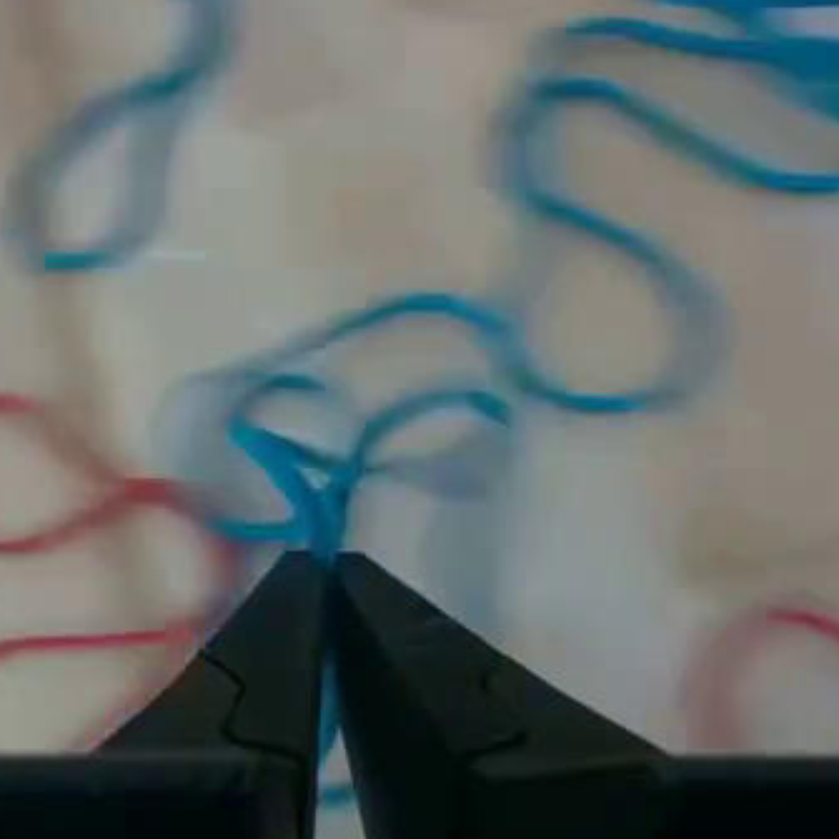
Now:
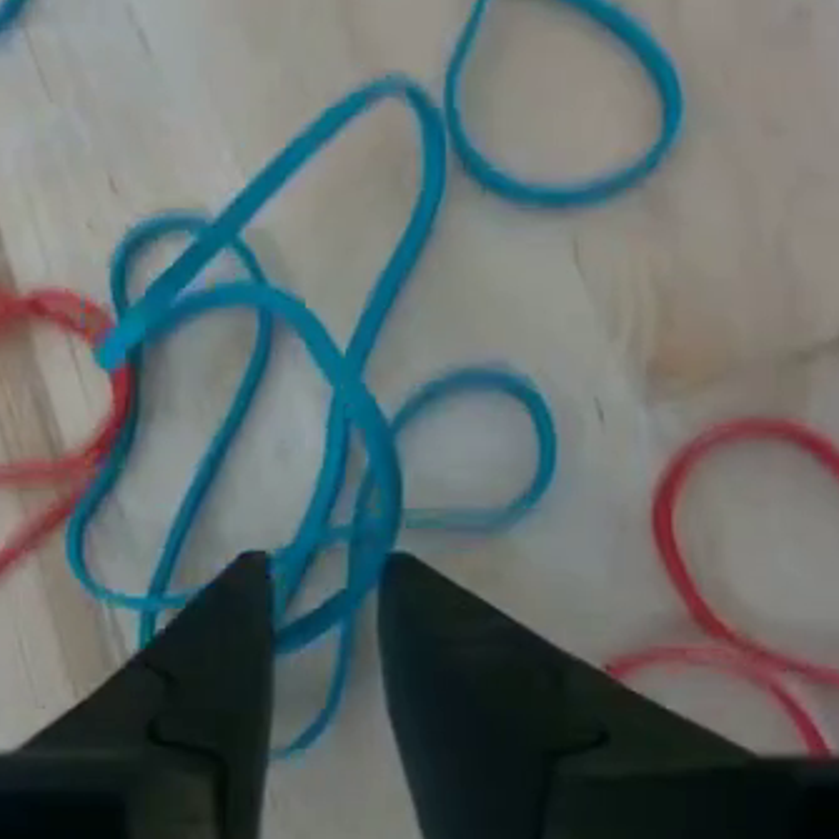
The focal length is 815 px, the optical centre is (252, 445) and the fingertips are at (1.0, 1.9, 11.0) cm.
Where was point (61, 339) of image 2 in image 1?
[173, 521]
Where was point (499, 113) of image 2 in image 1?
[550, 331]
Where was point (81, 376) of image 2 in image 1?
[190, 551]
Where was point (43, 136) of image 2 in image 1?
[157, 342]
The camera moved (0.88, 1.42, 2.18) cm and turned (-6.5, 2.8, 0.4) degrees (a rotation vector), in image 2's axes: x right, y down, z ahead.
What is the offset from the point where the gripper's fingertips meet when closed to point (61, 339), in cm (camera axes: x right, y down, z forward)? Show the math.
In image 1: (173, 521)
Lens distortion: small
Corrected for the turn = (173, 521) rotated by (6.5, -2.8, -0.4) degrees = (133, 429)
Disparity in y = 429 - 339 = 90 px
Pixels from centre = 429 - 445 = -16 px
Depth = (focal length · move down - pixels from centre · move ahead) / disparity = (815 · 1.42 - (-16) · 2.18) / 90 = (1157.3 - (-34.88)) / 90 = 1192.18 / 90 = 13.2 cm
Right of the camera = (x - centre x) · depth / focal length = (61 - 252) · 13.2 / 815 = -3.1 cm
Down from the camera = (y - centre y) · depth / focal length = (339 - 445) · 13.2 / 815 = -1.7 cm
Offset = (right, down, depth) - fingertips = (-3.1, -1.7, 13.2) - (1.0, 1.9, 11.0) = (-4.1, -3.6, 2.2) cm
Between the fingers? no
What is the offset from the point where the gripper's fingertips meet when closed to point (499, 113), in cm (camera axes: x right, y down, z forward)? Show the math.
In image 1: (550, 331)
Lens distortion: small
Corrected for the turn = (550, 331) rotated by (6.5, -2.8, -0.4) degrees = (511, 236)
Disparity in y = 236 - 113 = 123 px
Pixels from centre = 236 - 445 = -209 px
Depth = (focal length · move down - pixels from centre · move ahead) / disparity = (815 · 1.42 - (-209) · 2.18) / 123 = (1157.3 - (-455.62)) / 123 = 1612.92 / 123 = 13.1 cm
Right of the camera = (x - centre x) · depth / focal length = (499 - 252) · 13.1 / 815 = 4.0 cm
Down from the camera = (y - centre y) · depth / focal length = (113 - 445) · 13.1 / 815 = -5.3 cm
Offset = (right, down, depth) - fingertips = (4.0, -5.3, 13.1) - (1.0, 1.9, 11.0) = (3.0, -7.2, 2.1) cm
Between the fingers? no
